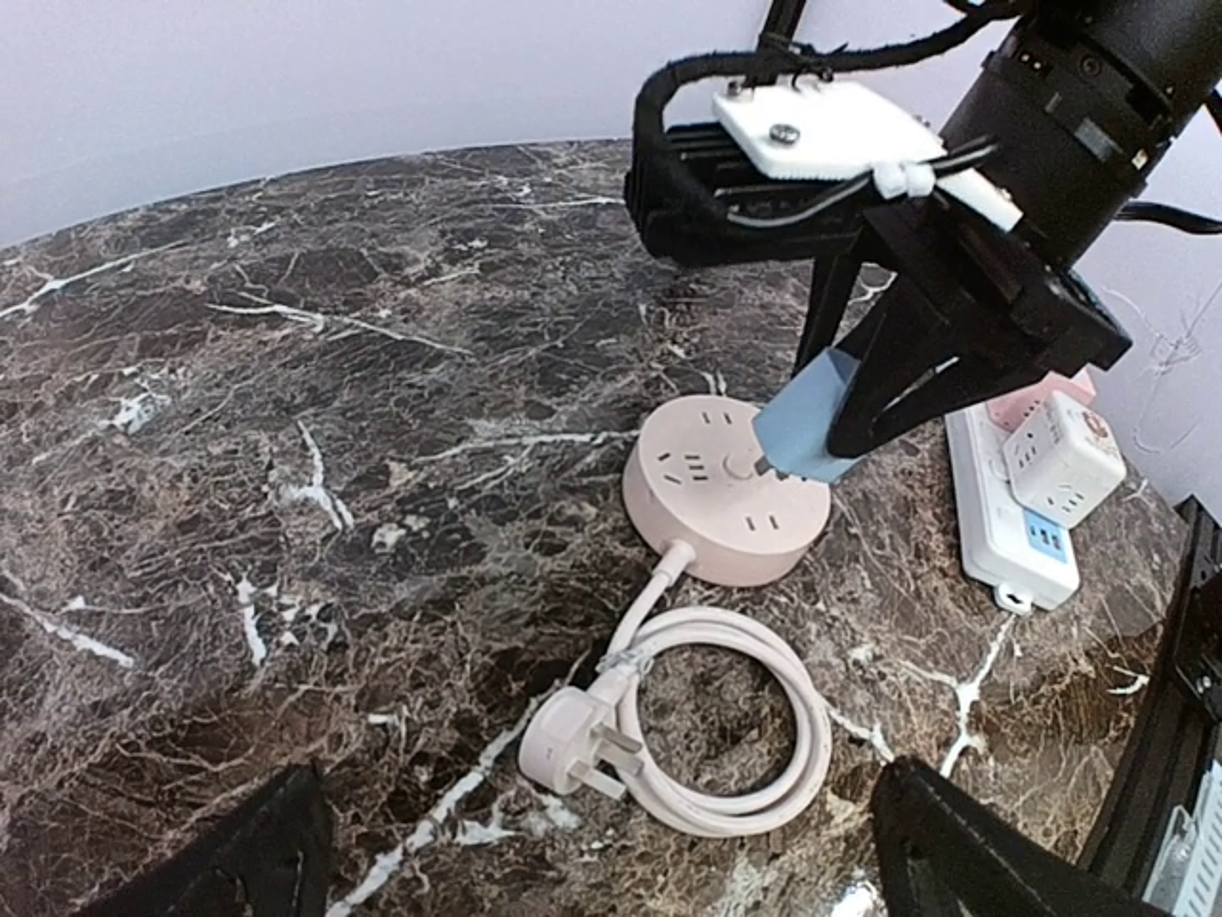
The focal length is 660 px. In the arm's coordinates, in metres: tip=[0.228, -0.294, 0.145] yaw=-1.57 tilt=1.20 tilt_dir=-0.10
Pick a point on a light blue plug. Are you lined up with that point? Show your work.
Light blue plug: at (791, 425)
Where the gripper would land, going straight down: (511, 894)
Gap right in the picture ≈ 0.077 m
Gap up in the picture ≈ 0.139 m
Picture right, in the arm's axes = (cos(yaw), sin(yaw)) = (cos(-1.57), sin(-1.57)) = (0.001, -1.000)
Picture up, in the arm's axes = (-sin(yaw), cos(yaw)) = (1.000, 0.001)
Move = gap right · picture right + gap up · picture up = 0.077 · (0.001, -1.000) + 0.139 · (1.000, 0.001) = (0.139, -0.077) m
New position = tip + move = (0.228, -0.294) + (0.139, -0.077) = (0.367, -0.371) m
Length of the move = √(0.139² + (-0.077)²) = 0.159 m
Lined up (within 0.02 m)? 0.159 ≥ 0.02, so no
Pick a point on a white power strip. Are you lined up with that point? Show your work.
White power strip: at (1016, 553)
Where the gripper would land, going straight down: (511, 894)
Gap right in the picture ≈ 0.268 m
Gap up in the picture ≈ 0.156 m
Picture right, in the arm's axes = (cos(yaw), sin(yaw)) = (cos(-1.57), sin(-1.57)) = (0.001, -1.000)
Picture up, in the arm's axes = (-sin(yaw), cos(yaw)) = (1.000, 0.001)
Move = gap right · picture right + gap up · picture up = 0.268 · (0.001, -1.000) + 0.156 · (1.000, 0.001) = (0.156, -0.268) m
New position = tip + move = (0.228, -0.294) + (0.156, -0.268) = (0.384, -0.562) m
Length of the move = √(0.156² + (-0.268)²) = 0.310 m
Lined up (within 0.02 m)? 0.310 ≥ 0.02, so no
